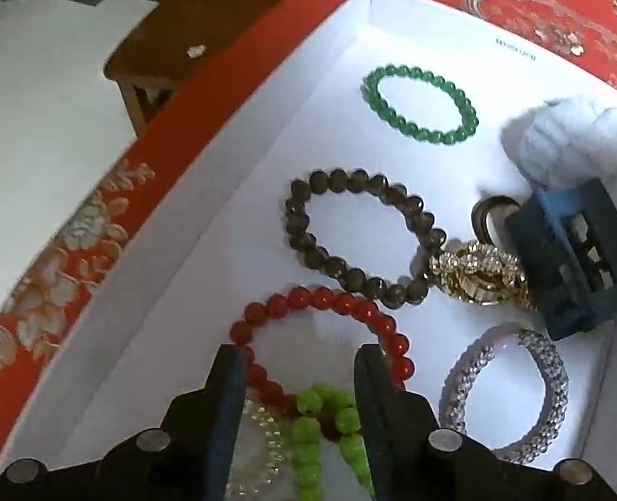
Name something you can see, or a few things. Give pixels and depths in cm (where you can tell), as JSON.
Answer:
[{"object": "pale blue fluffy scrunchie", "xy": [574, 137], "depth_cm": 18.7}, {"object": "clear coil hair tie", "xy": [263, 451]}, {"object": "brown bead bracelet", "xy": [359, 237]}, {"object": "silver rhinestone bracelet", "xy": [509, 394]}, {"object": "dark green bracelet", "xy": [420, 115]}, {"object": "lime green bead bracelet", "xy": [338, 473]}]

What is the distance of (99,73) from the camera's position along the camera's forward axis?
1315 millimetres

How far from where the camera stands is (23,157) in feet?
3.773

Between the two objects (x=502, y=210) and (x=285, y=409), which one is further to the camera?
(x=502, y=210)

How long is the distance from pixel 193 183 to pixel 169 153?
0.188 feet

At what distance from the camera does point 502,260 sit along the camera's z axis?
6.85 inches

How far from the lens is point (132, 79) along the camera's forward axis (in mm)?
743

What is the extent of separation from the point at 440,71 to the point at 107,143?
1.154 metres

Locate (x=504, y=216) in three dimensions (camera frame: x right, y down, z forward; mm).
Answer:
(96, -16, 200)

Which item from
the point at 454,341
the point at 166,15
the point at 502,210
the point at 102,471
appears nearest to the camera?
the point at 102,471

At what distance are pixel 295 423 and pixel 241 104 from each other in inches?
6.80

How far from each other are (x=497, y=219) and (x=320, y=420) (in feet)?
0.412

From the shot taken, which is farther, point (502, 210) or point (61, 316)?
point (502, 210)

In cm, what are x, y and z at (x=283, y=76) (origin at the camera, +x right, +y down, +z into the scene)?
(-1.2, -8.5, 20.4)

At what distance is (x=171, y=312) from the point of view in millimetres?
178

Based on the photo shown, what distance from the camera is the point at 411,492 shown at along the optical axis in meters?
0.069

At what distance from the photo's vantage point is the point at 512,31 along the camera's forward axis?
284 millimetres

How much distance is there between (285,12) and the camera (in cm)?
27.9
